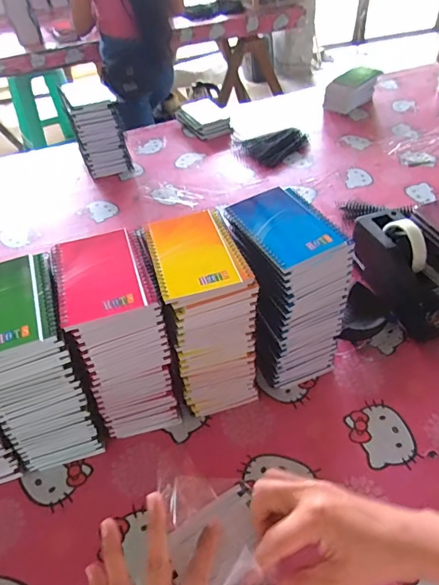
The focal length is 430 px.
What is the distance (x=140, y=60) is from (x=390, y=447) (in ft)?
5.42

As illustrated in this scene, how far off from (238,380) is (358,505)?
0.25 metres

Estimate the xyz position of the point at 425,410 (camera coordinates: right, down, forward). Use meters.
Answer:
(0.269, 0.154, 0.564)

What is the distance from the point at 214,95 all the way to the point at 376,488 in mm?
2410

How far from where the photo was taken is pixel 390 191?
2.981ft

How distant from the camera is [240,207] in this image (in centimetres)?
52.6

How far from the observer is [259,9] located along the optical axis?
194.9cm

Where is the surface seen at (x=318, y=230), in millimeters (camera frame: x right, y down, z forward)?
(111, -70, 484)

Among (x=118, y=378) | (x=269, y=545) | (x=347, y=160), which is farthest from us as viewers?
(x=347, y=160)

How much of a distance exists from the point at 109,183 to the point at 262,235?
623 mm

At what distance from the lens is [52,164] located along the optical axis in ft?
3.48

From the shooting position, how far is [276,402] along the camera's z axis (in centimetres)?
57.9

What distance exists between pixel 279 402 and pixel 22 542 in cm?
34.1

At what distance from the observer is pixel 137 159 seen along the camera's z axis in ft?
3.49

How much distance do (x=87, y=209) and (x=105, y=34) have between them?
3.437 ft

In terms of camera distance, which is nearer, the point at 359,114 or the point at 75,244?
the point at 75,244

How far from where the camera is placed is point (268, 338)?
21.70 inches

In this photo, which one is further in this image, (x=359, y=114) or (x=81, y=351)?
(x=359, y=114)

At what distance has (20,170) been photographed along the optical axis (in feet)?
3.46

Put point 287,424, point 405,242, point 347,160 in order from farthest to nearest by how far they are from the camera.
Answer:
point 347,160 > point 405,242 > point 287,424

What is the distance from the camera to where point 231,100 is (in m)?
2.34

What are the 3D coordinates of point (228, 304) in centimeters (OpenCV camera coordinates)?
(1.0, 1.3, 45.9)

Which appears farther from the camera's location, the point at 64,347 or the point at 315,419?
the point at 315,419
